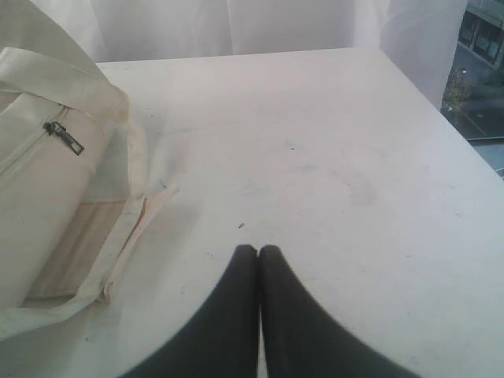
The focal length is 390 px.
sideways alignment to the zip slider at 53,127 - left 6 inches
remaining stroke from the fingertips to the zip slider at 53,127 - 7 inches
